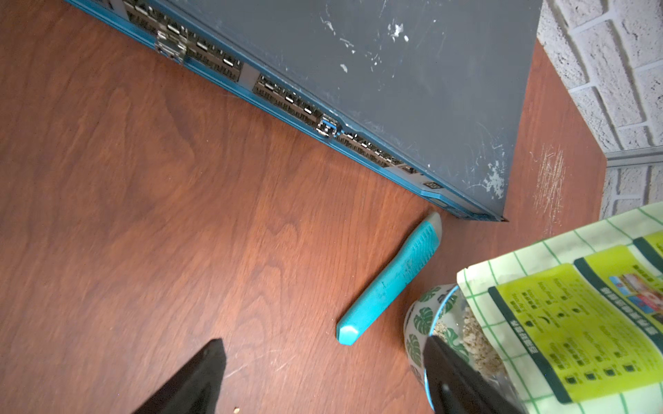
**Question:** Would cropping away the left half of the photo leave the part of the leaf-printed bowl at (440,304) in it? Format: JSON
**Answer:** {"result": "yes"}

**Question:** To make the centring error on the leaf-printed bowl at (440,304) worse, should the camera be rotated right or left? Format: JSON
**Answer:** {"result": "left"}

